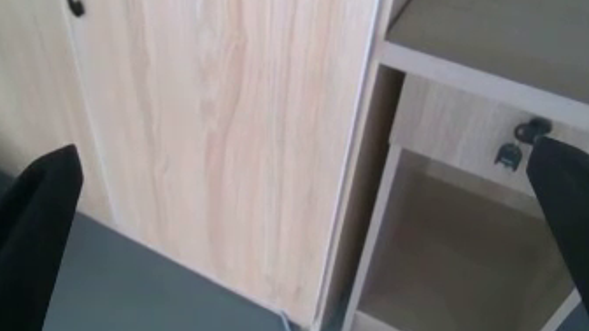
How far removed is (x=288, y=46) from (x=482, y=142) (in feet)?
0.80

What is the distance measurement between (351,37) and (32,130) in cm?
71.4

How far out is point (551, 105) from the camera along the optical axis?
0.57m

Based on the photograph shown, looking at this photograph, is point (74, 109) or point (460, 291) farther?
point (460, 291)

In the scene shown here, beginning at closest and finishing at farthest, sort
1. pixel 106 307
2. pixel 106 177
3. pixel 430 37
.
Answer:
pixel 430 37 → pixel 106 177 → pixel 106 307

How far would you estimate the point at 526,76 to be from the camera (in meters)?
0.59

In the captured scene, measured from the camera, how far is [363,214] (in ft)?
2.99

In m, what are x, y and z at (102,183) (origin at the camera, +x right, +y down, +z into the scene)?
(-0.366, 0.036, 1.062)

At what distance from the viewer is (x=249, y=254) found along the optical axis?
3.263 ft

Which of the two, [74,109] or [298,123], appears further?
[74,109]

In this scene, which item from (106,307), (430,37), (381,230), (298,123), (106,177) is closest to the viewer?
(430,37)

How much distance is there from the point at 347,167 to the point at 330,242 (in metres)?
0.17

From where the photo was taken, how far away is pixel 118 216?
3.666ft

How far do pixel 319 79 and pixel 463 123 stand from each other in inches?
6.61

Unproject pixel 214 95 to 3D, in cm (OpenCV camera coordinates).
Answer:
(-10.9, -9.2, 77.0)

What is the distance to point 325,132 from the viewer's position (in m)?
0.73

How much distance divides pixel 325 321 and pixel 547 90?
0.65m

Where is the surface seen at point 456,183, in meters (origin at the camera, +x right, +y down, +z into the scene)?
(0.336, 0.041, 1.231)

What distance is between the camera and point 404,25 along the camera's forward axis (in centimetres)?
63.3

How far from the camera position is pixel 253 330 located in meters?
1.12

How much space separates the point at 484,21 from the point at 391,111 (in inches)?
6.26

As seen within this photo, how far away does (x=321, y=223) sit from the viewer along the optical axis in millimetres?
852
